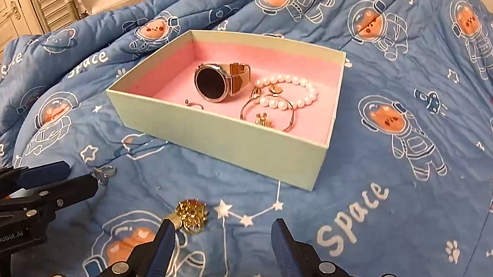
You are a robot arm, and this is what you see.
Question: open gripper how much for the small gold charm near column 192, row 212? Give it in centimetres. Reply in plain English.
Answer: Roughly 2.0 centimetres.

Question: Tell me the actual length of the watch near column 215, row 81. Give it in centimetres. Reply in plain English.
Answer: 5.8 centimetres.

